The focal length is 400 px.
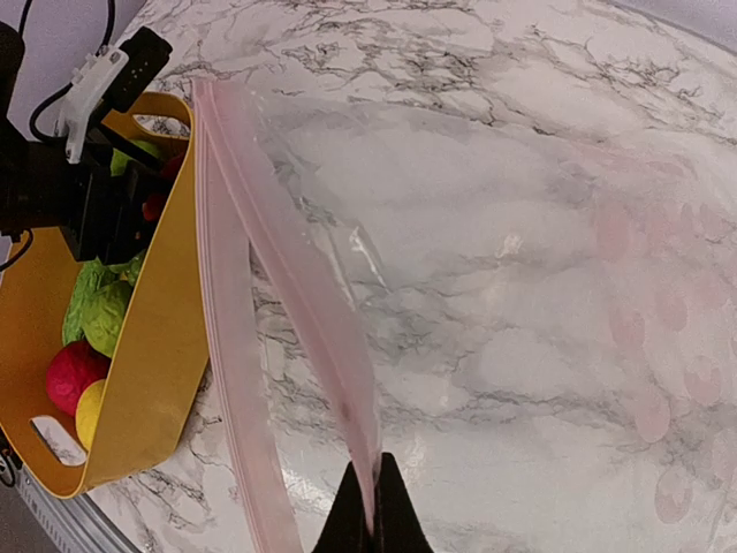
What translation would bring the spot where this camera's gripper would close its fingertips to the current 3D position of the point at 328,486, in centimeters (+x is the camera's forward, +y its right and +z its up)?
(17.1, -2.4, -10.6)

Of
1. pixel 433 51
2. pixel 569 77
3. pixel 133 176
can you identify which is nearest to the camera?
pixel 133 176

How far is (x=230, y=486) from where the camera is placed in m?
0.285

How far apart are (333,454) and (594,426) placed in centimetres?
18.6

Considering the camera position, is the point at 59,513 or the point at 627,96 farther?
the point at 59,513

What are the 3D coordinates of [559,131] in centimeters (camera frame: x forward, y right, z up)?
(27.2, 15.7, 11.1)

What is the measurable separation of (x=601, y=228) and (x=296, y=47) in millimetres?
339

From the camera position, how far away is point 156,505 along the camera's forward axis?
0.989 ft

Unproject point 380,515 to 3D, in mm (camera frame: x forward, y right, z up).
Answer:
(67, 4, -47)

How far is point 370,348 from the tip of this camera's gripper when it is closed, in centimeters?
18.6

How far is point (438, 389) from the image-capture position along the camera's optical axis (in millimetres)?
259

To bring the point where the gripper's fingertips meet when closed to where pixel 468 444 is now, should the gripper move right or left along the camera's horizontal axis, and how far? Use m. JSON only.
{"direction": "right", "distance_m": 0.072}

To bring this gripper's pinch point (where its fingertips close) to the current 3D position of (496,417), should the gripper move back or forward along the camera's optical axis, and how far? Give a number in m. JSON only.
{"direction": "forward", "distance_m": 0.150}

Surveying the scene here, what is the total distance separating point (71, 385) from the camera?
0.277 metres

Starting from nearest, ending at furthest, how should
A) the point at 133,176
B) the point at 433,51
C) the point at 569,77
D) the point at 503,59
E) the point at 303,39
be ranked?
the point at 133,176, the point at 569,77, the point at 503,59, the point at 433,51, the point at 303,39

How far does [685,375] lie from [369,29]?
41.0cm

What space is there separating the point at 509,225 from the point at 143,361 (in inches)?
10.45

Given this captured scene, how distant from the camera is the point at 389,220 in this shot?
0.972ft

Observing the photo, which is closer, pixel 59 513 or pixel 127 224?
pixel 127 224

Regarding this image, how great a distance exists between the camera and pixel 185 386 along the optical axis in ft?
0.920

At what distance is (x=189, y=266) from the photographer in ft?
0.807

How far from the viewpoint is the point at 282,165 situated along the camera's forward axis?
1.095 feet

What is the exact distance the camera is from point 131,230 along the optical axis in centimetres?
22.5

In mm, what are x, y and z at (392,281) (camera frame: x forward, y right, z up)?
(285, 24, -6)

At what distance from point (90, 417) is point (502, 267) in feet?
1.098

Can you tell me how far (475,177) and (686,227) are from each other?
17.4 cm
